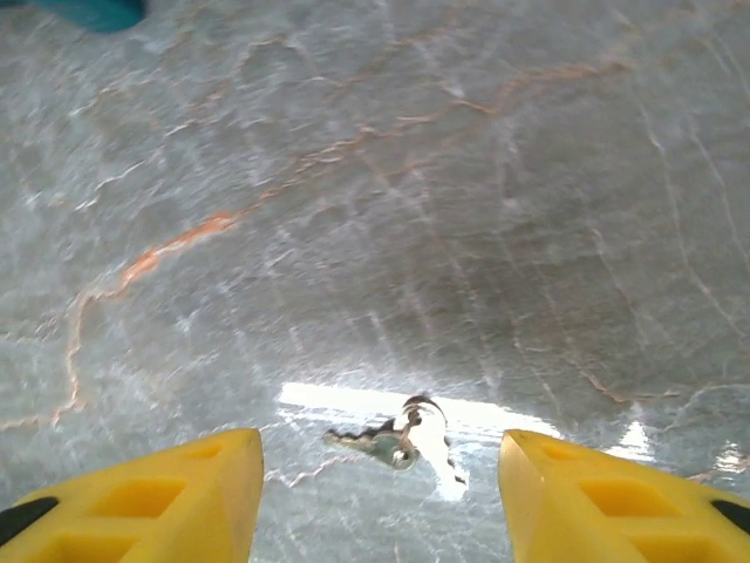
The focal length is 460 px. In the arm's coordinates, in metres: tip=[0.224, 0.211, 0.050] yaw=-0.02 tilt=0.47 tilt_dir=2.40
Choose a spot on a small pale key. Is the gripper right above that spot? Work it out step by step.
Small pale key: pixel (399, 443)
Going straight down, the gripper lands at: (429, 384)
Offset right in the image ~ -0.009 m
Offset up in the image ~ -0.019 m
Image right, in the arm's axes = (cos(yaw), sin(yaw)) = (cos(-0.02), sin(-0.02)) = (1.000, -0.020)
Image up, in the arm's axes = (-sin(yaw), cos(yaw)) = (0.020, 1.000)
Move = offset right * image right + offset up * image up = -0.009 * (1.000, -0.020) + (-0.019) * (0.020, 1.000) = (-0.009, -0.019) m
Target = tip + move = (0.224, 0.211) + (-0.009, -0.019) = (0.215, 0.192) m
Length of the move = sqrt((-0.009)**2 + (-0.019)**2) = 0.021 m
Lined up (within 0.02 m)? 0.021 >= 0.02, so no
